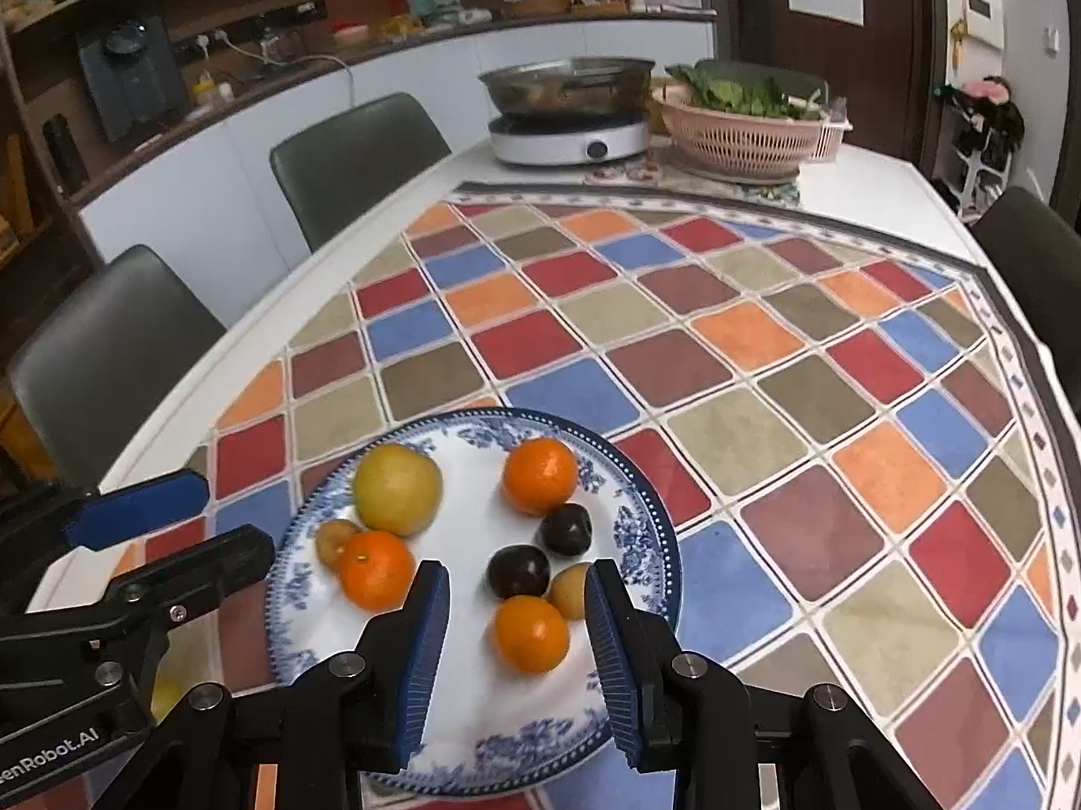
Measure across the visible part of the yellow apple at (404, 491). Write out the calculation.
Real size ≈ 4.8 cm
Opposite edges: (352, 477), (441, 502)
Size in pixels = √((441 − 352)² + (502 − 477)²) = 92 px
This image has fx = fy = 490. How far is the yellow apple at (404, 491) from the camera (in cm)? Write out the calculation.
Distance = focal length × real size ÷ size in pixels = 490 × 4.8 ÷ 92 = 25.6 cm
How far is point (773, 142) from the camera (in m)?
0.427
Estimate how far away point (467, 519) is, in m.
0.260
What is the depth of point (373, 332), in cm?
40.0
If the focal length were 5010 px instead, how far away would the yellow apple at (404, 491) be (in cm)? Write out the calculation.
Distance = focal length × real size ÷ size in pixels = 5010 × 4.8 ÷ 92 = 261.4 cm
